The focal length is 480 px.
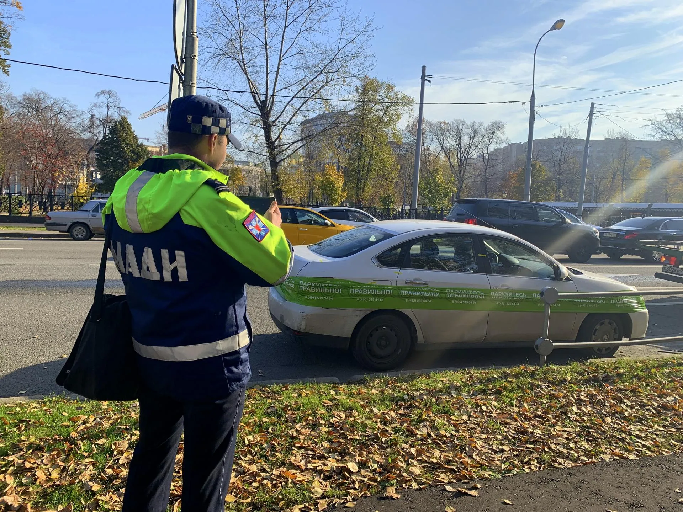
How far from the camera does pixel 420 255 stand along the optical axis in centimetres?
575

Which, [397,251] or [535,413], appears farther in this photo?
[397,251]

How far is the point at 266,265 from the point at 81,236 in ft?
64.9

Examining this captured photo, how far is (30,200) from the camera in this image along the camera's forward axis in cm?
2581

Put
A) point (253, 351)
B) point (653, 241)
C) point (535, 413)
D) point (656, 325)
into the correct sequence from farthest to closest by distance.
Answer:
point (653, 241)
point (656, 325)
point (253, 351)
point (535, 413)

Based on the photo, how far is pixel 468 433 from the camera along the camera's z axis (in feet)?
12.4

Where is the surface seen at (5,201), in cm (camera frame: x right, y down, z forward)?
(-1810, -296, 2580)

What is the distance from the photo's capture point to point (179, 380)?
1.79m

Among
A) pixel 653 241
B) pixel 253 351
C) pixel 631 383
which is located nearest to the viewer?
pixel 631 383

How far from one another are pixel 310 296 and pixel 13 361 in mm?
3396

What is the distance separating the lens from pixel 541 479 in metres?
3.20

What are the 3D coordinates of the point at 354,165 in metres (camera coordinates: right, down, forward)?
(1.08, -7.51, 39.91)

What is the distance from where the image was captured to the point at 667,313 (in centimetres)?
938

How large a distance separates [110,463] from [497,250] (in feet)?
15.7

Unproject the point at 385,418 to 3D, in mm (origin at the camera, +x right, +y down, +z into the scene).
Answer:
(364, 1336, 3932)

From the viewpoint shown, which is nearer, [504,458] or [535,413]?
[504,458]

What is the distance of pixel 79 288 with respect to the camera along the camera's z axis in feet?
29.6

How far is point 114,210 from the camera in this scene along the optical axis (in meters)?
1.86

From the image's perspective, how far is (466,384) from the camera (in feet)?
15.8

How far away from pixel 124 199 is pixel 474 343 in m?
4.98

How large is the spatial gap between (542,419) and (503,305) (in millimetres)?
1930

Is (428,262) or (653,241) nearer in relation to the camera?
(428,262)

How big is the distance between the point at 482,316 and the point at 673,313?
6.00 metres
